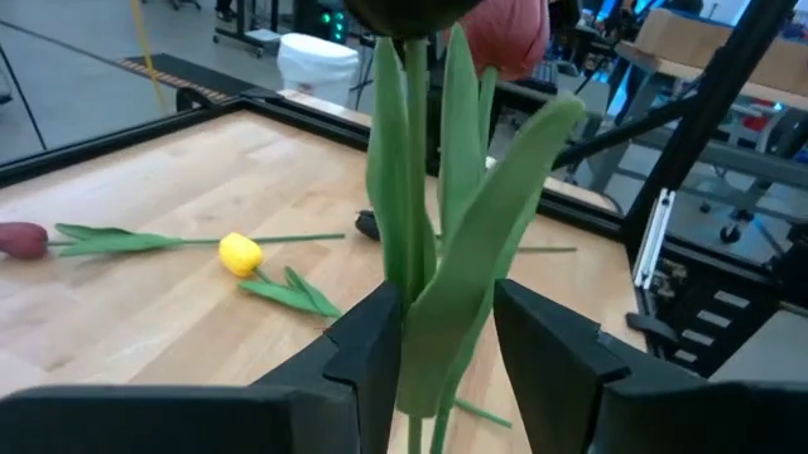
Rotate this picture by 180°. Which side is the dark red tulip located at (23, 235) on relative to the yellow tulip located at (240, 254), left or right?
Right
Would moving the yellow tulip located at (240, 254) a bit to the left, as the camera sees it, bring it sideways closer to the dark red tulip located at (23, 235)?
Yes
